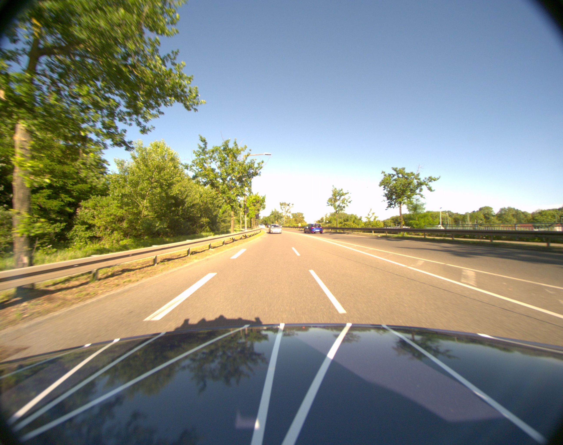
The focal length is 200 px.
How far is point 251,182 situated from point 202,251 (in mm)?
6581

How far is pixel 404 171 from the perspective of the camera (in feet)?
56.9

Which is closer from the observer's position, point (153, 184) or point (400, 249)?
point (400, 249)

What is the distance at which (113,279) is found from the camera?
5.73m

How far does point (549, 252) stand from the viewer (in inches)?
317

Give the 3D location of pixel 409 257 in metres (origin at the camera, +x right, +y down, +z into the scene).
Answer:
(5.55, 1.42, 8.62)

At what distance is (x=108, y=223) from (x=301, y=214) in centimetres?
6057

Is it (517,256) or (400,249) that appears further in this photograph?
(400,249)

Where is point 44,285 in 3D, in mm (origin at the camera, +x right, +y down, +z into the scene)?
(-4456, 1139, 3702)

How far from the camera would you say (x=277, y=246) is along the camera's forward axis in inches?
537

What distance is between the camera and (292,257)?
9.44 meters

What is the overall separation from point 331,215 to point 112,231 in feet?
129

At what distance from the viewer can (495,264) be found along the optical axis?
683 centimetres

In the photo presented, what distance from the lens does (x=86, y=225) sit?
1293 cm

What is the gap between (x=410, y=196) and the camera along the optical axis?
16740mm

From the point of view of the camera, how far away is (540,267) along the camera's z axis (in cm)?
617

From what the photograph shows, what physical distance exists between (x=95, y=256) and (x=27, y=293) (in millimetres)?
7556

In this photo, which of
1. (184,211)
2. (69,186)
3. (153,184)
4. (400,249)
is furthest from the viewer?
(184,211)

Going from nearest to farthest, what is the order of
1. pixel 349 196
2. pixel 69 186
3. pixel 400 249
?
pixel 400 249, pixel 69 186, pixel 349 196

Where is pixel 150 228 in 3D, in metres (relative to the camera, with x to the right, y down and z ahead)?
(-10.01, 0.32, 14.97)

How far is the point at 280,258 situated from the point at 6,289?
744 cm

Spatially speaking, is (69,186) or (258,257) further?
(69,186)

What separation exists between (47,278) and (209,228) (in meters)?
21.9
